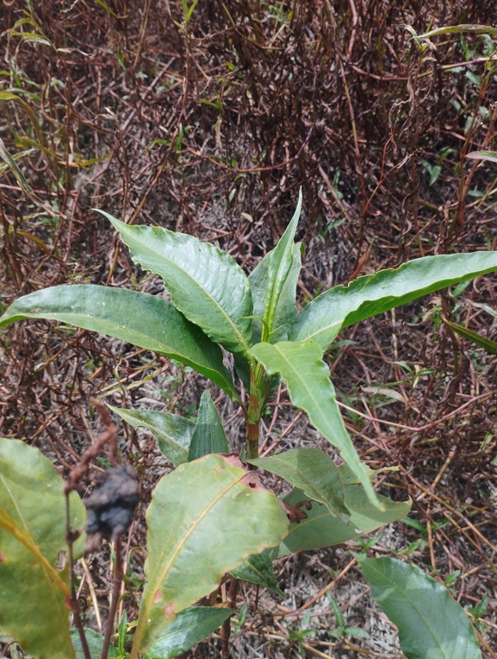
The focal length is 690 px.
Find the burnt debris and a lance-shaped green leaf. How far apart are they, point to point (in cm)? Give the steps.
Burnt debris: at (113, 502), depth ≈ 35.1 cm
Lance-shaped green leaf: at (201, 537), depth ≈ 43.2 cm
Offset across the image ≈ 5.7 cm
Depth offset = 43.2 - 35.1 = 8.1 cm
Total distance = √(offset across the image² + depth offset²) = √(5.7² + 8.1²) = 9.9 cm
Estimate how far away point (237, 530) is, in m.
0.427
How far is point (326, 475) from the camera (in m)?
0.468
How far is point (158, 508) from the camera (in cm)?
44.9
